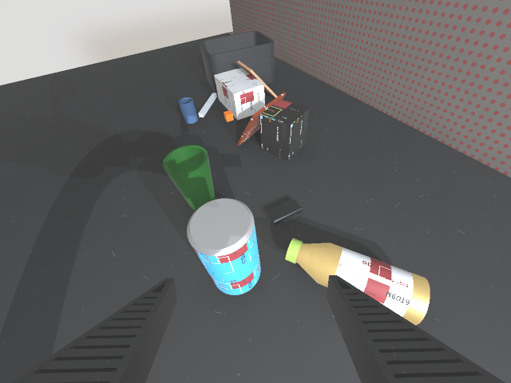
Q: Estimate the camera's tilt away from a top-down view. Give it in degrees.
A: 41
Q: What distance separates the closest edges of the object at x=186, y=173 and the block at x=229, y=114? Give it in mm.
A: 226
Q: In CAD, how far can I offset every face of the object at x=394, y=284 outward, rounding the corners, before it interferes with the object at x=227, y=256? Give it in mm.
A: 33
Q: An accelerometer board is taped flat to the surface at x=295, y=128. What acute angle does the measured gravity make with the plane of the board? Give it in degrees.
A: 1
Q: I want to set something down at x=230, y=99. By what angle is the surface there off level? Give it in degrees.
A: 89
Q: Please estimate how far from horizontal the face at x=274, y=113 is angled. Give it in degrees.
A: 0
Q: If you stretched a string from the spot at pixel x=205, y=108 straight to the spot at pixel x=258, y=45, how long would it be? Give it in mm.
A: 223
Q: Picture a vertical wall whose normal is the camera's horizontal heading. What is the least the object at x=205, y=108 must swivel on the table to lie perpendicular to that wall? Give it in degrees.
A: 17
